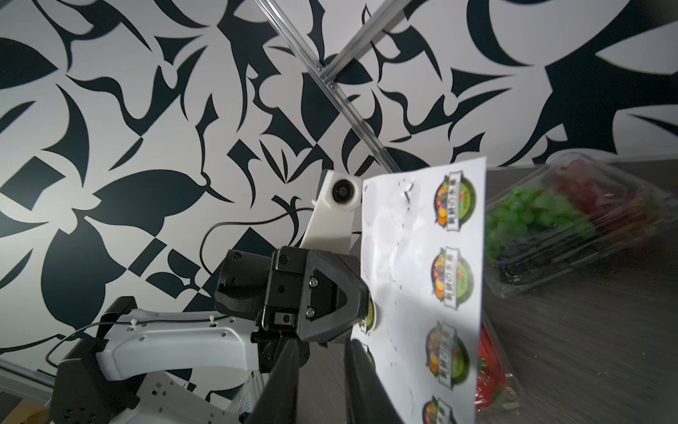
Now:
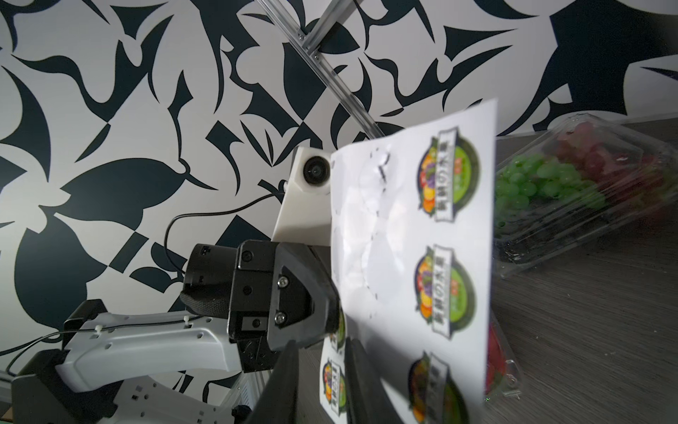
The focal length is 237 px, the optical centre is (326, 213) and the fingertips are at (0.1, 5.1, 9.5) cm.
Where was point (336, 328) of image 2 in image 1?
[366, 314]
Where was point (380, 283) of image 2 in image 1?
[404, 277]
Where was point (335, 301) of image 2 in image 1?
[366, 293]
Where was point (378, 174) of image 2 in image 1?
[404, 197]
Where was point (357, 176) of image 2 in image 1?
[387, 198]
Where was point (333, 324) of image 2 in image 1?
[363, 311]
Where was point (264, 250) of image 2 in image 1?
[297, 255]
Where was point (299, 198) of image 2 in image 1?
[327, 213]
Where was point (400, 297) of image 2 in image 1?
[419, 286]
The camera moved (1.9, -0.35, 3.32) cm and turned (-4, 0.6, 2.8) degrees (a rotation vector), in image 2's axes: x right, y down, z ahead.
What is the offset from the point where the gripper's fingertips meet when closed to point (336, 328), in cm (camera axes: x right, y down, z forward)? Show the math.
Match in image 1: (366, 314)
Lens distortion: small
Corrected for the turn = (366, 314) rotated by (4, -0.6, -2.8) degrees = (367, 293)
Disparity in y = 293 - 328 = -35 px
Pixels from centre = 293 - 213 = 80 px
Depth = (focal length * move down - pixels from centre * move ahead) / disparity = (237 * (-0.35) - 80 * 3.32) / (-35) = (-82.95 - 265.6) / (-35) = -348.55 / (-35) = 10.0 cm
Right of the camera ~ 0.4 cm
Down from the camera ~ 4.5 cm
From the fingertips = (right, down, depth) - fingertips = (0.4, 4.5, 10.0) - (0.1, 5.1, 9.5) = (0.3, -0.6, 0.5) cm
If I closed now, would that point be between the fingertips? maybe
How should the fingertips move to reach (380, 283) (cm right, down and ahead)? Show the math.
Match in image 1: (404, 277)
Lens distortion: small, but non-square pixels can throw off triangulation
Depth by eye ~ 8.4 cm
Right of the camera ~ 1.9 cm
Down from the camera ~ 2.3 cm
From the fingertips = (right, down, depth) - fingertips = (1.9, 2.3, 8.4) - (0.1, 5.1, 9.5) = (1.8, -2.8, -1.1) cm
If I closed now, would that point be between the fingertips? no
